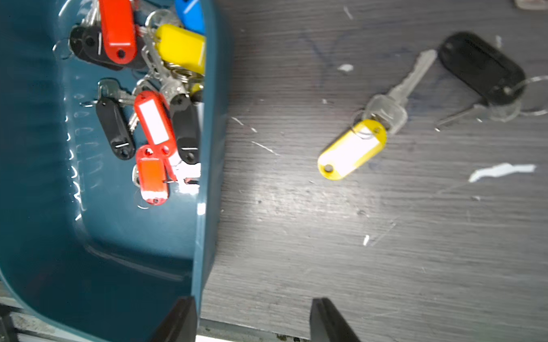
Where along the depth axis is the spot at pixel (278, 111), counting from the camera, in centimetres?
18.9 centimetres
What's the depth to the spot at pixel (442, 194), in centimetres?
18.6 centimetres
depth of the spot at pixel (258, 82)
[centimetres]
18.5 centimetres
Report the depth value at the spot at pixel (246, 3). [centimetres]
17.0 centimetres
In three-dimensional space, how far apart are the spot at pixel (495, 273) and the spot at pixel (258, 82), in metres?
0.202 metres
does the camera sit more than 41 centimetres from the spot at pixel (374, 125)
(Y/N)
N
